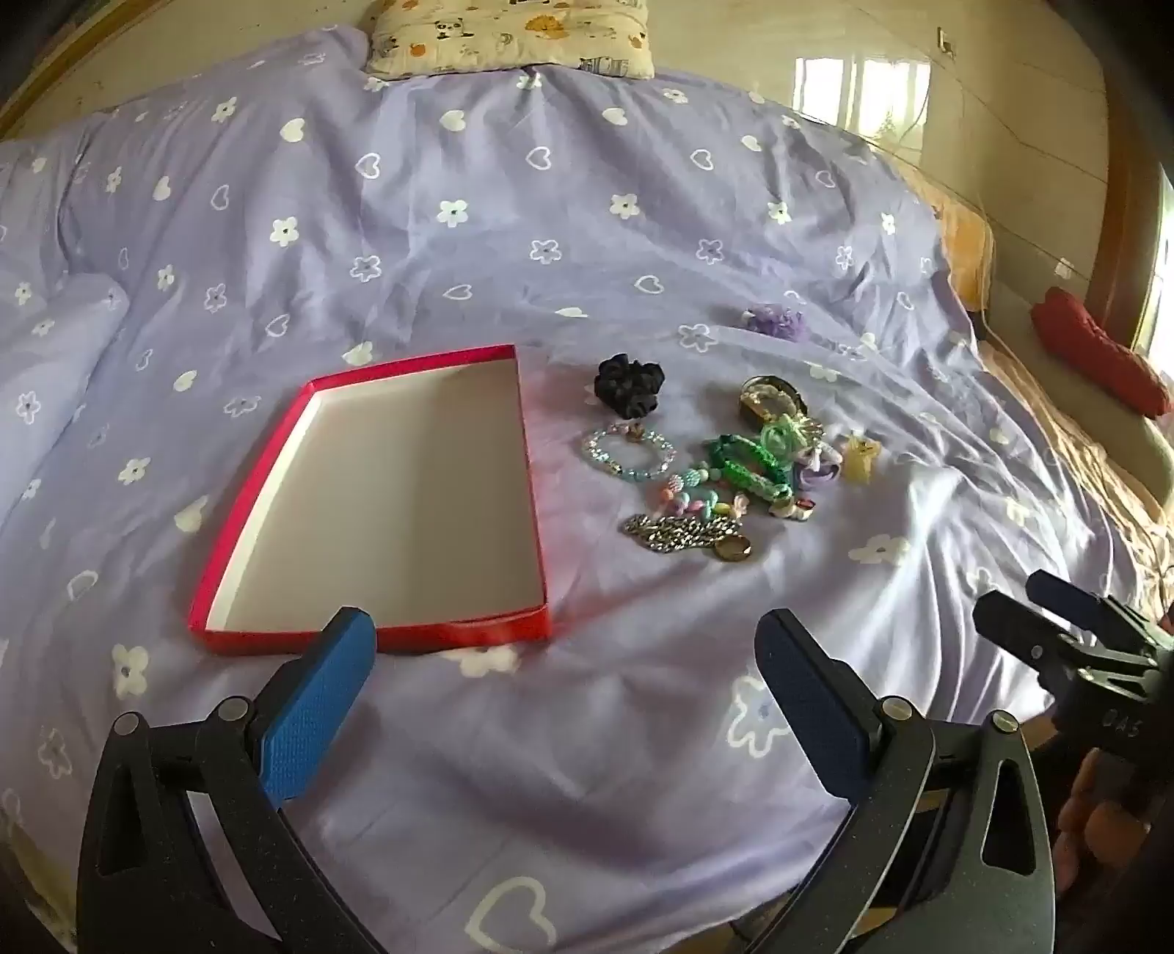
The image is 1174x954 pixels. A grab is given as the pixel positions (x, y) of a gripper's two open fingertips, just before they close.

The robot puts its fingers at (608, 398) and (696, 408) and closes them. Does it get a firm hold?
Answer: No

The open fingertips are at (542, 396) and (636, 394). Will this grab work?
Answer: No

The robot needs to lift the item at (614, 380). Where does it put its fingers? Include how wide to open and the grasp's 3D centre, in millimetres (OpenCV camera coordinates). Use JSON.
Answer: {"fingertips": [[583, 393], [670, 401]], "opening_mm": 74, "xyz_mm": [51, -72, 376]}

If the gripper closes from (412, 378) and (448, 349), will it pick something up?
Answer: Yes

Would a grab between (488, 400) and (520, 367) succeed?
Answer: No

